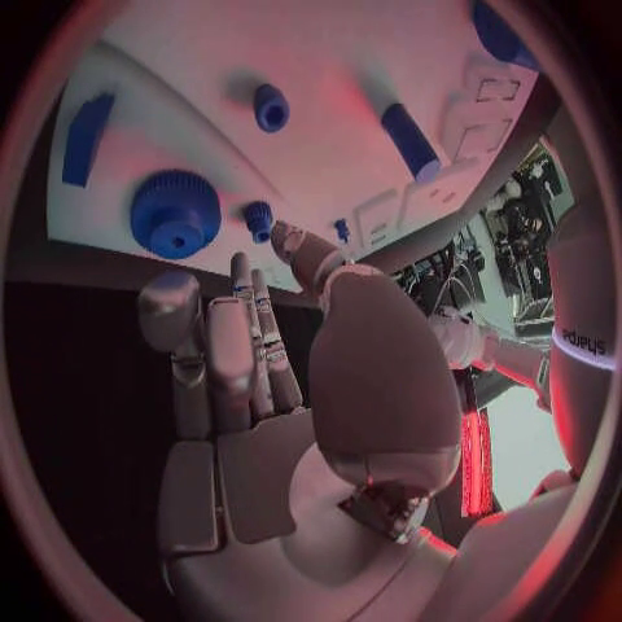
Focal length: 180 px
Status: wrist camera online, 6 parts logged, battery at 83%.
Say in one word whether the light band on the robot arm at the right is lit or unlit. Lit
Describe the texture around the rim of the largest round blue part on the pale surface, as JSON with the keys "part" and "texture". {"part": "rim", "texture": "ridged"}
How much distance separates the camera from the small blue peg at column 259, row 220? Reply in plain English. Approximately 4.9 in.
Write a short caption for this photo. Robot hand near blue parts
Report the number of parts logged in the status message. 6 parts
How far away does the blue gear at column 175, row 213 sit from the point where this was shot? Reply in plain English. Somewhere near 3.0 in.
